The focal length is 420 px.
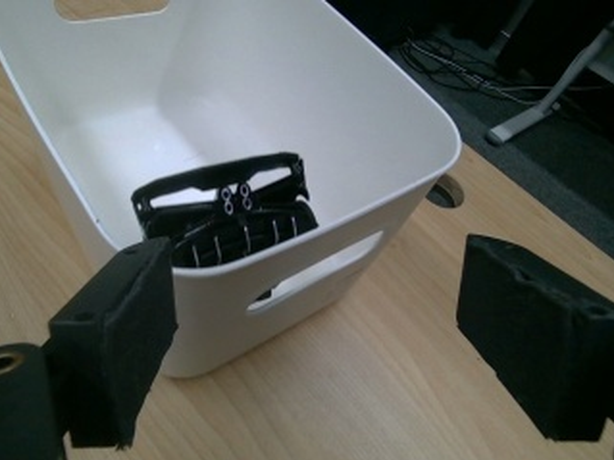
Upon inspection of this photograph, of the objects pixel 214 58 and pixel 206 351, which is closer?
pixel 206 351

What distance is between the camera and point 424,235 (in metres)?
0.371

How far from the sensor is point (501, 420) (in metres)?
0.292

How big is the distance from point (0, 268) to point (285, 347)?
0.638 feet

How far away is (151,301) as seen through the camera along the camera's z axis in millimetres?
79

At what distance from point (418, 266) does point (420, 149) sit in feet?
0.428

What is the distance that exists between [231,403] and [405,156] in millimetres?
184

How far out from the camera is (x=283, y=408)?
0.259 m

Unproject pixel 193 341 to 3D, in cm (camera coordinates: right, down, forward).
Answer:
(-5.3, 5.2, 19.1)

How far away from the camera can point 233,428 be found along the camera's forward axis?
9.65 inches

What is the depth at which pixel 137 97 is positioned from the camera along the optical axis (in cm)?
36.7

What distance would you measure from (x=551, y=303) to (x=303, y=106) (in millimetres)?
273

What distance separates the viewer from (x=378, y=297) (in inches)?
12.69

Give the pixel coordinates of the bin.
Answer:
[337, 116]

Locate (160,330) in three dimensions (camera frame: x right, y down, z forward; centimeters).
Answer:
(-3.0, 2.0, 8.3)

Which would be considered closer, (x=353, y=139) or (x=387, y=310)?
(x=353, y=139)

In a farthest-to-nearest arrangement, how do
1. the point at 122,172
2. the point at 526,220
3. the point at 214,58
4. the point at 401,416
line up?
the point at 526,220, the point at 214,58, the point at 122,172, the point at 401,416

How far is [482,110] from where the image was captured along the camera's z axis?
1.800 metres
